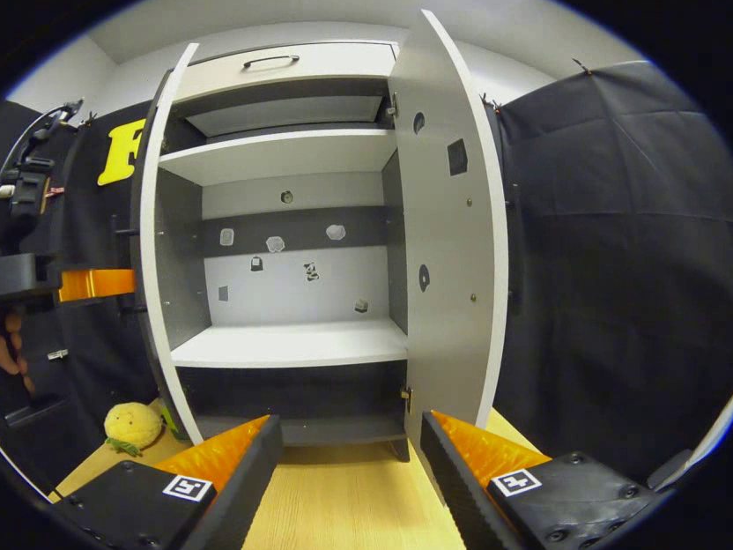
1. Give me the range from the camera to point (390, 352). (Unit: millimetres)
It's roughly 495 mm from the lens.
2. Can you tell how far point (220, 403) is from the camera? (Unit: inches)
Close to 22.9 in.
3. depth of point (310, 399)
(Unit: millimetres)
Maybe 638 mm.
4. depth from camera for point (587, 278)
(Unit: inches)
Roughly 29.1 in from the viewpoint.
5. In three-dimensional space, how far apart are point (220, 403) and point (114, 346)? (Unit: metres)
Roughly 0.568 m in a straight line.
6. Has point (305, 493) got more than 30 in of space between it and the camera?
no
